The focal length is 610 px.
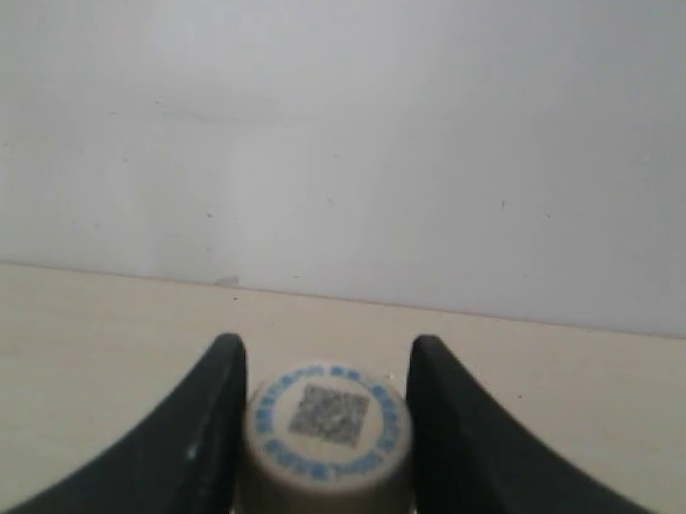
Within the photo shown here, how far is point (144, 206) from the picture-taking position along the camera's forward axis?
1.594ft

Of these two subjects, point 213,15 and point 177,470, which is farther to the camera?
point 213,15

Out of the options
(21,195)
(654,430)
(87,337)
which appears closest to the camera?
(654,430)

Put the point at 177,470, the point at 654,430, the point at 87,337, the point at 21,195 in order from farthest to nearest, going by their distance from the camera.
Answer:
the point at 21,195
the point at 87,337
the point at 654,430
the point at 177,470

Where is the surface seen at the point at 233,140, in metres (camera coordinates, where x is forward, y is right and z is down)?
(0.445, -0.081, -0.086)

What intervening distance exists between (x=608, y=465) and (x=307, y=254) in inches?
9.85

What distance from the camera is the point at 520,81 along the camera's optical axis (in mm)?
395

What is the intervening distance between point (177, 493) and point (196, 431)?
0.046 feet

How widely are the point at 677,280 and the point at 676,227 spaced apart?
0.149 feet

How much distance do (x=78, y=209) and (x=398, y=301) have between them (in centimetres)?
27.1

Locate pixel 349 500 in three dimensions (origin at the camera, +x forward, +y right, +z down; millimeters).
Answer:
(91, 1, 35)

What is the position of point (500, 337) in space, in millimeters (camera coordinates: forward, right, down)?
(469, 119, 60)

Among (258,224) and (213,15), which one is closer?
(213,15)

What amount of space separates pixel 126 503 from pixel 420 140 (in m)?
0.384

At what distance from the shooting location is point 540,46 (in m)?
0.382

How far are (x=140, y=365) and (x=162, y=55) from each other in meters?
0.216

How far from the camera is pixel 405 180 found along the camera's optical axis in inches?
17.47

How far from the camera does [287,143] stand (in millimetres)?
441

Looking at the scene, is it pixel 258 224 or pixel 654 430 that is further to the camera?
pixel 258 224

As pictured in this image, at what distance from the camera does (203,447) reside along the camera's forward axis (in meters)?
0.082

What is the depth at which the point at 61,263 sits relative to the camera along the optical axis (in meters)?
0.527

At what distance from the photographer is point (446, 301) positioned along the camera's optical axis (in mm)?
497

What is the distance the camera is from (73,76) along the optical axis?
43.5 cm
